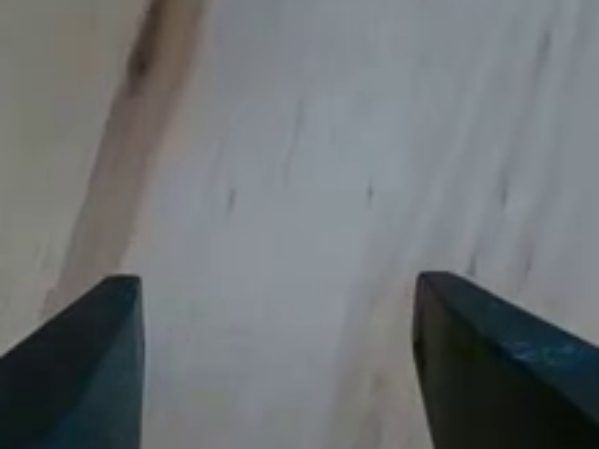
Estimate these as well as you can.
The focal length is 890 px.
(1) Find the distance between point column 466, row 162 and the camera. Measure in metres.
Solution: It's roughly 0.148 metres from the lens.
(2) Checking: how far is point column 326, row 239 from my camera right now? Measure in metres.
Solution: 0.141 metres or so.
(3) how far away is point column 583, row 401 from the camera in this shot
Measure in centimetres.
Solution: Roughly 7.5 centimetres.
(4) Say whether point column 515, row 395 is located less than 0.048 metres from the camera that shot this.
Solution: Nope.
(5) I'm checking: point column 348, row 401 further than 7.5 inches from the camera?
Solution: Nope.
